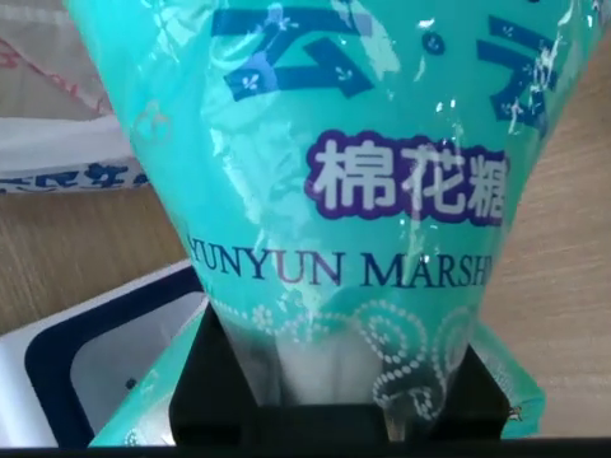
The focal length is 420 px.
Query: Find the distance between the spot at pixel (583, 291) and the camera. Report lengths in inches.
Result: Close to 13.7 in.
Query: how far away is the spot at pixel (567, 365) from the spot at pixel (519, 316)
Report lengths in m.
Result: I'd say 0.053 m.
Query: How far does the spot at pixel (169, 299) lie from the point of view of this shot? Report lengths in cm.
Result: Close to 17.7 cm.
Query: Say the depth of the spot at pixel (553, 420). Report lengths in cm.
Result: About 39.1 cm from the camera.
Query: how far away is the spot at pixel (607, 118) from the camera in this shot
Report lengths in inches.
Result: 12.0 in or so.
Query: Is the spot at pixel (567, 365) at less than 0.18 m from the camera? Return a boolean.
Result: False
